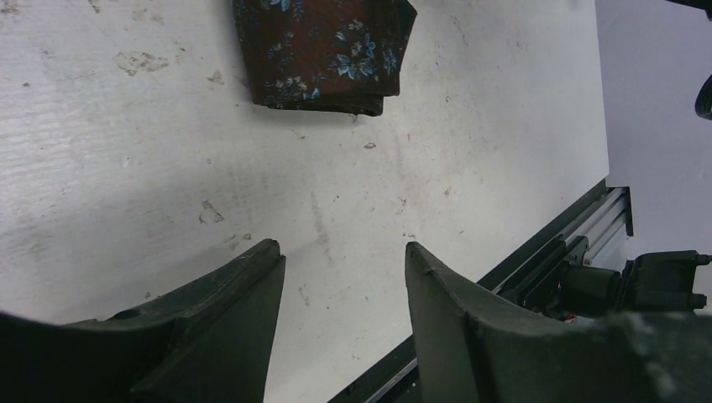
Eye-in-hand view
the spot at (134, 34) observed depth:
0.17m
the spot at (69, 132) camera depth:
0.16m
Euclidean the spot at (662, 285)–the spot at (143, 213):
0.46m
3D distance between the spot at (134, 34) and the spot at (69, 132):
0.05m
the spot at (278, 154) ↔ the spot at (352, 292) distance:
0.11m
